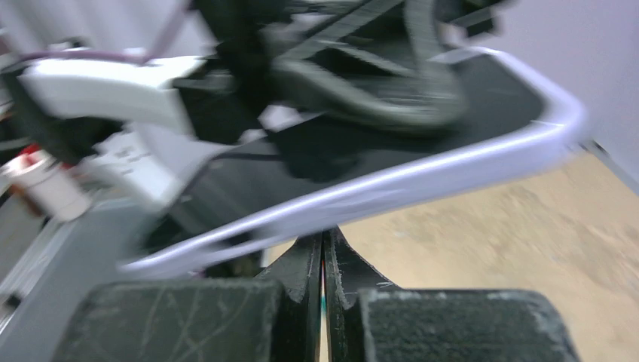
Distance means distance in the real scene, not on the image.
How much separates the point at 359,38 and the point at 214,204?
101 millimetres

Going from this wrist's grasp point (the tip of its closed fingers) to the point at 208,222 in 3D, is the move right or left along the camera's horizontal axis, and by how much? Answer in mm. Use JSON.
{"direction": "left", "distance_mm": 40}

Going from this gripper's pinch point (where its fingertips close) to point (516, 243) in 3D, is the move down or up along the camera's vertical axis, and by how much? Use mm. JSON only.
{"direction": "down", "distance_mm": 77}

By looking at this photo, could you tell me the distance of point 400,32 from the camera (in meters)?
0.159

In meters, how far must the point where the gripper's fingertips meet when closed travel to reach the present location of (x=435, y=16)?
0.120

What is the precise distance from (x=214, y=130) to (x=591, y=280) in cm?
59.6

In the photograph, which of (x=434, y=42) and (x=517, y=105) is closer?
(x=517, y=105)

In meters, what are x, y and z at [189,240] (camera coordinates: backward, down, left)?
(-0.113, 0.019, 0.047)

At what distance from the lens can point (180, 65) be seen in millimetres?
292

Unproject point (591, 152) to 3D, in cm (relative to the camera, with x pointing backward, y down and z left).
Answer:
(-71.5, -7.3, -58.9)

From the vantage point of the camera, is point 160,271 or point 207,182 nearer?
point 160,271

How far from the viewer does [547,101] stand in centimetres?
9.2

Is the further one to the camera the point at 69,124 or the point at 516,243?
the point at 516,243

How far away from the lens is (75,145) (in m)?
0.377

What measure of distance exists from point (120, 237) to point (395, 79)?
80.3 cm

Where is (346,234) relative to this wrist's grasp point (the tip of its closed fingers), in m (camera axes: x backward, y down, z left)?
(-0.507, 0.072, -0.043)

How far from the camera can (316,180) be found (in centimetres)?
10.9

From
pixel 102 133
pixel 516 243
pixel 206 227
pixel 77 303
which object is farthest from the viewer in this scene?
pixel 77 303

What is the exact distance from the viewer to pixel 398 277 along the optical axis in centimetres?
56.6

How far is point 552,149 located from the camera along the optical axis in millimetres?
83

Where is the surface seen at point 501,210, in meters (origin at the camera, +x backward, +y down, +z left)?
(-0.636, 0.049, -0.344)

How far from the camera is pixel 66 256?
71.9 centimetres

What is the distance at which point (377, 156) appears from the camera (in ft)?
0.342

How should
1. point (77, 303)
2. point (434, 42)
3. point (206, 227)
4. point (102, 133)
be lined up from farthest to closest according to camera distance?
point (77, 303) → point (102, 133) → point (434, 42) → point (206, 227)

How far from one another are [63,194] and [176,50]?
0.464 meters

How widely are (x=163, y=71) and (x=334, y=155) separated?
244mm

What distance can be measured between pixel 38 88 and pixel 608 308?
30.53 inches
